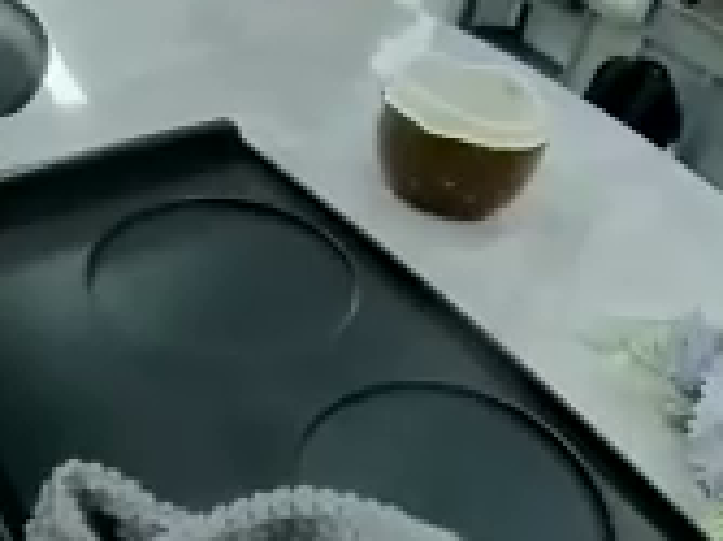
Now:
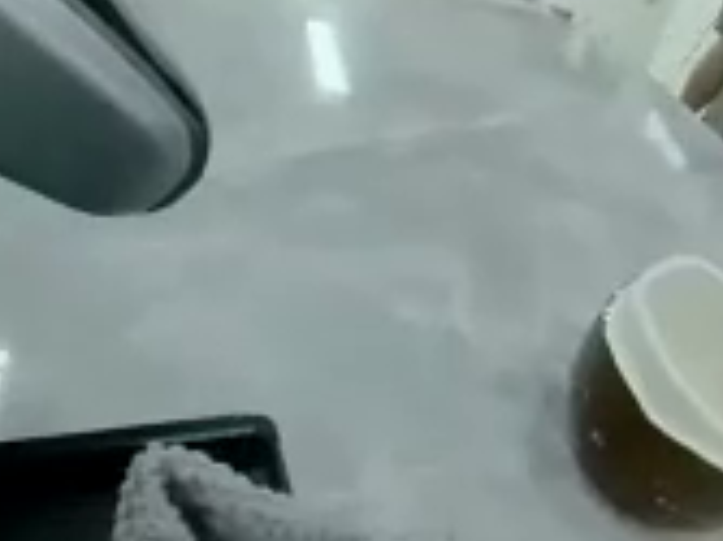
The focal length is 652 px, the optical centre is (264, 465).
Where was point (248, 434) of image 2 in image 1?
[225, 128]
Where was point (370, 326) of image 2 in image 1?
hidden
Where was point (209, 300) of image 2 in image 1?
hidden
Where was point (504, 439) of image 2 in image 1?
[346, 195]
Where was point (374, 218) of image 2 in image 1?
[202, 103]
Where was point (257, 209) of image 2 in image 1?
[117, 114]
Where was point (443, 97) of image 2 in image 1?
[214, 27]
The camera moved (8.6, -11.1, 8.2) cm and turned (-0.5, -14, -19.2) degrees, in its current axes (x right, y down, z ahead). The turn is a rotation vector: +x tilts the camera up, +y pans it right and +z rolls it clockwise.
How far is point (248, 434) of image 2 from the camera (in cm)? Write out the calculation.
In image 1: (225, 128)
Lens distortion: too large to triangulate
Estimated depth ≈ 13.9 cm
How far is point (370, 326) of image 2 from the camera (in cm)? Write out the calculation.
In image 1: hidden, so can't triangulate
Estimated depth ≈ 28.0 cm
